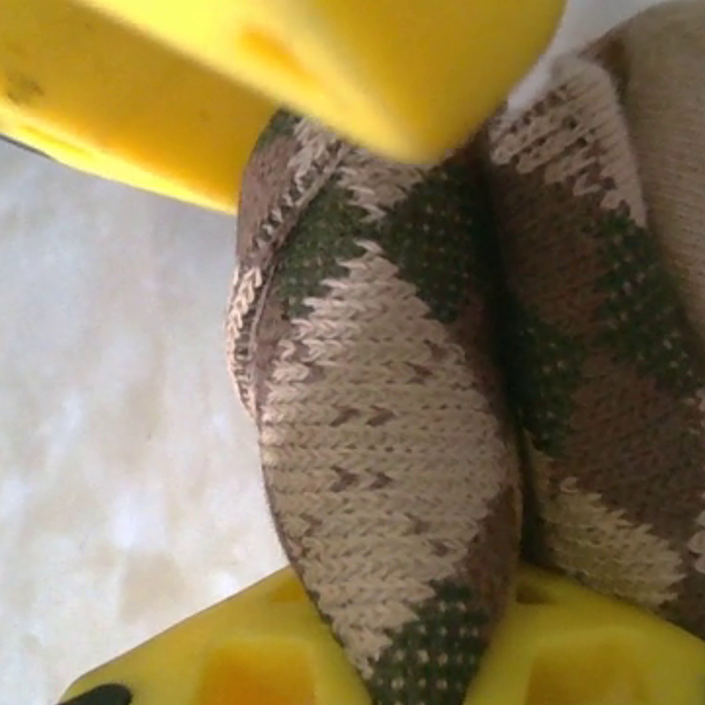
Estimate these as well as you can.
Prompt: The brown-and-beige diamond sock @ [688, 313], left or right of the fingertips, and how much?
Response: 3.1 cm right to line up with the brown-and-beige diamond sock @ [688, 313].

